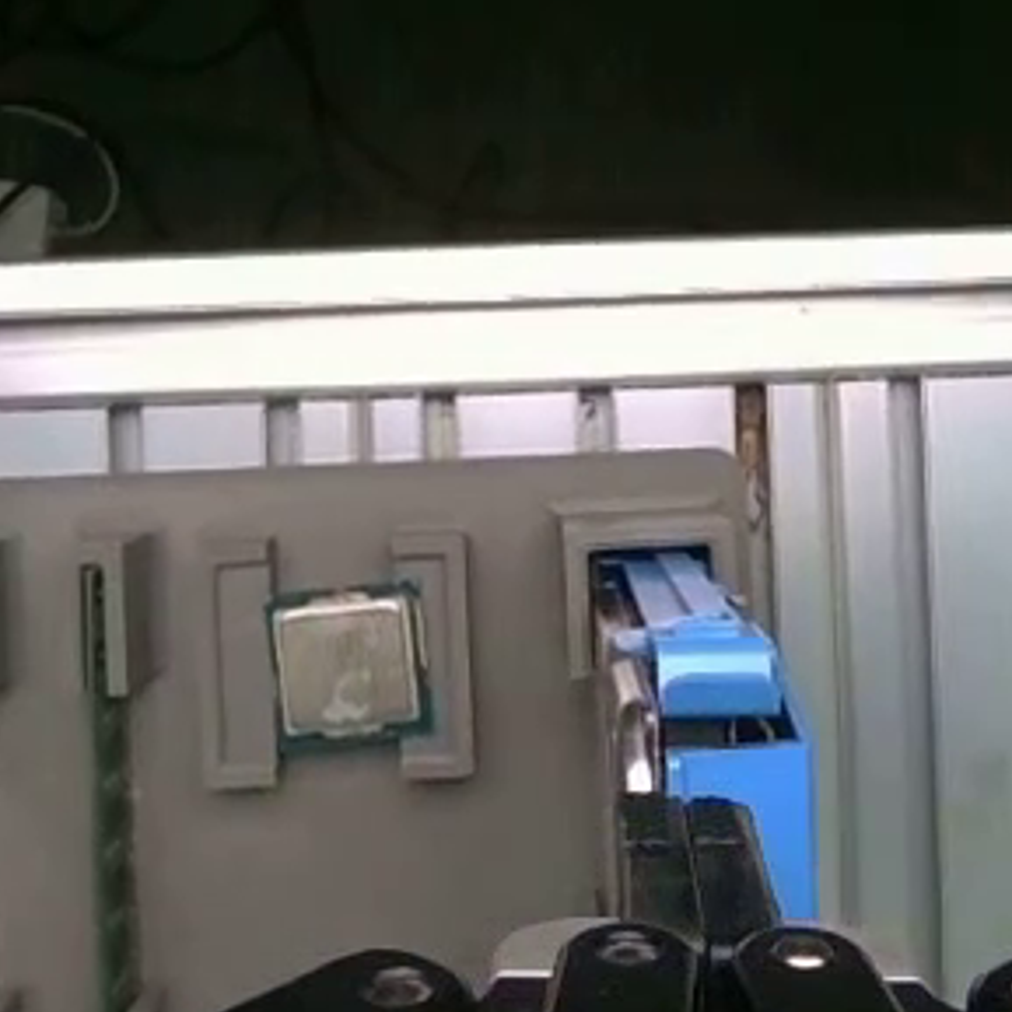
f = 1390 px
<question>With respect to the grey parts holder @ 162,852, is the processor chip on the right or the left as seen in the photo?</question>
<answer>right</answer>
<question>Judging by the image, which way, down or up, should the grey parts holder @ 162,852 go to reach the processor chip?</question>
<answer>up</answer>
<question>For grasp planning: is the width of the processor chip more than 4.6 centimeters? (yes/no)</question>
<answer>no</answer>
